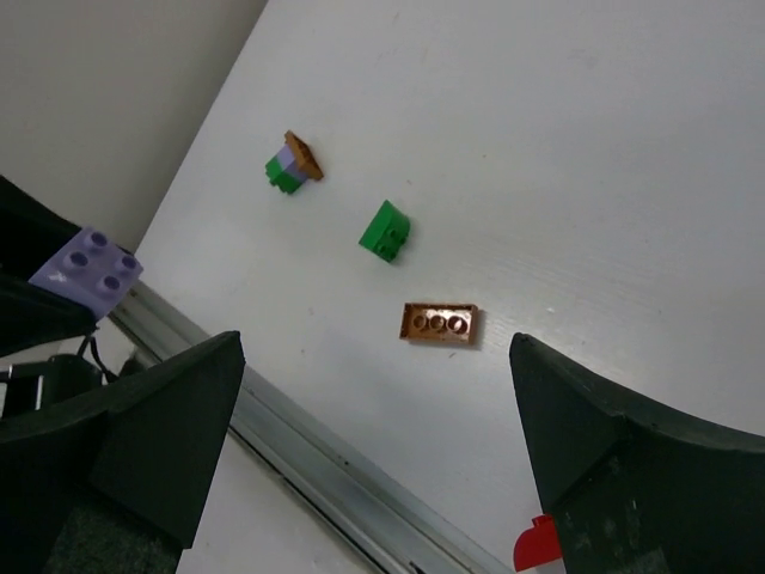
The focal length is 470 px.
1. If you reflected this image in a mirror held along its side edge, would the reflection show the pale purple block at pixel (x=285, y=158) to the right or left of the purple lego at pixel (x=91, y=272)?
left
2. If detections are sorted by top-left-origin y in ascending order, which comes first, the purple lego at pixel (x=91, y=272) or the pale purple block at pixel (x=285, y=158)?
the pale purple block
3. If depth keying removed only the more distant of the pale purple block at pixel (x=285, y=158) and the purple lego at pixel (x=91, y=272), would the purple lego at pixel (x=91, y=272) disappear from the picture?
no
4. Would a person facing the camera see the pale purple block at pixel (x=285, y=158) to the left of the purple lego at pixel (x=91, y=272)?
yes
